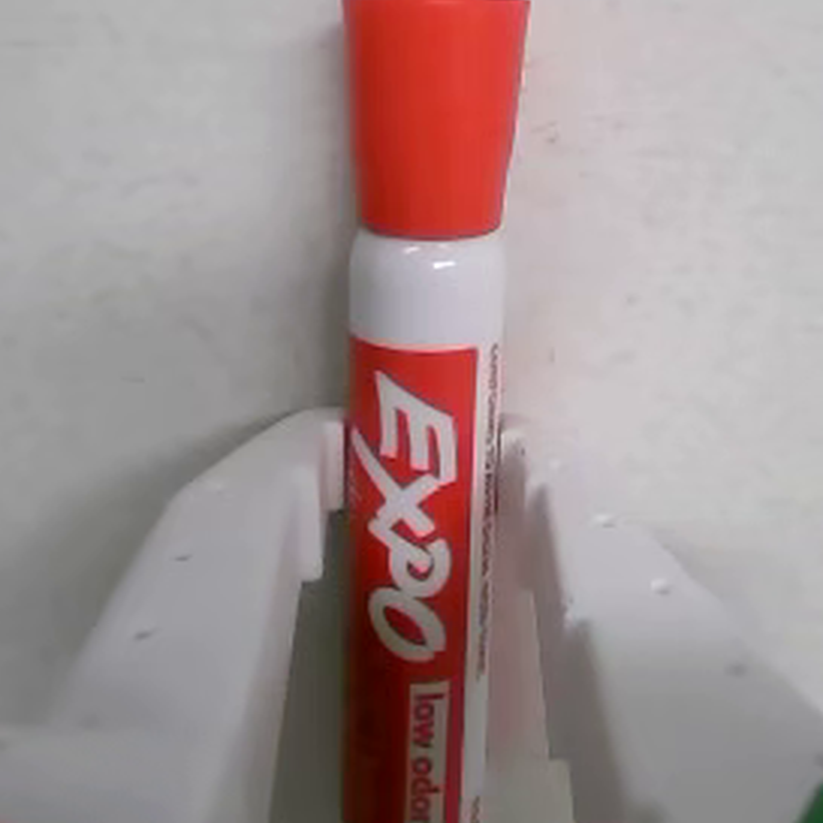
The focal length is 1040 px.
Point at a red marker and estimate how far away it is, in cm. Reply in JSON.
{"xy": [429, 46], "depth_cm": 11.8}
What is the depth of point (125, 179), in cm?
14.4
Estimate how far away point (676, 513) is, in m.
0.16
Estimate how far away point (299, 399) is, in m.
0.15
